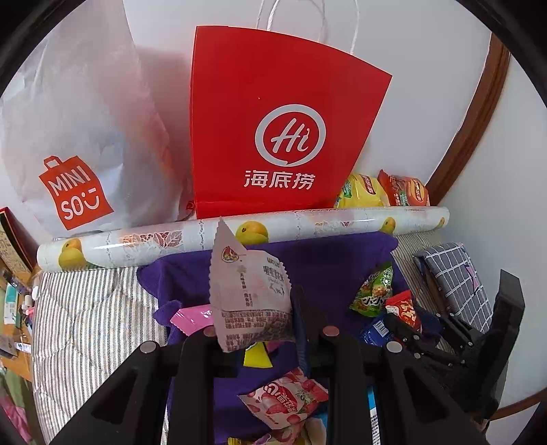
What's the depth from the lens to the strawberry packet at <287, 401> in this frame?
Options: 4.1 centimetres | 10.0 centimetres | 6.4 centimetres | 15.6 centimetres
15.6 centimetres
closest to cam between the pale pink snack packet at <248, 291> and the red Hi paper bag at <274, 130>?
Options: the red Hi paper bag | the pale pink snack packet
the pale pink snack packet
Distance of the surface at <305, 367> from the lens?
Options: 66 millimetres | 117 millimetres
66 millimetres
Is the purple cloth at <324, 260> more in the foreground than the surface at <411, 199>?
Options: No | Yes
Yes
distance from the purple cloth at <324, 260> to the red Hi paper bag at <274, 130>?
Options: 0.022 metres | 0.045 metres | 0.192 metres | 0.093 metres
0.192 metres
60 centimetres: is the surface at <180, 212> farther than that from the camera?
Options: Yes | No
No
